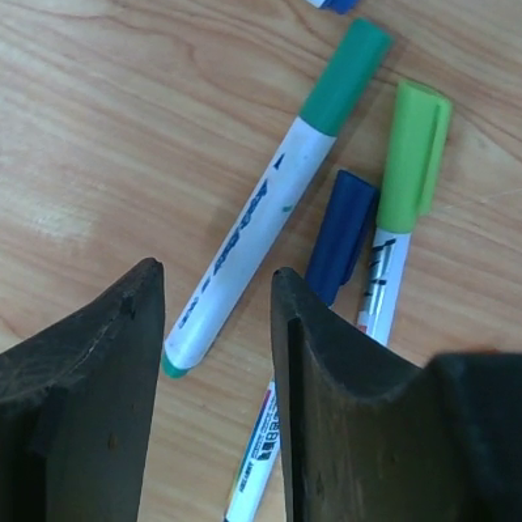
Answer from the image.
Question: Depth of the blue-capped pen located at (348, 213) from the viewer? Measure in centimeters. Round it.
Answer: Looks like 16 cm.

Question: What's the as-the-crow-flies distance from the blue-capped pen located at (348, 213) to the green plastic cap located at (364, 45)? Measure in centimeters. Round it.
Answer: I'd say 5 cm.

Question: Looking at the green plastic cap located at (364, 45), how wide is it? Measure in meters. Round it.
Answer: Best guess: 0.01 m.

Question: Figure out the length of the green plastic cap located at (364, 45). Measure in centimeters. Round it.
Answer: Estimated 3 cm.

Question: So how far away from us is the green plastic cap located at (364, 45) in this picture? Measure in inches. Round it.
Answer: Its depth is about 6 in.

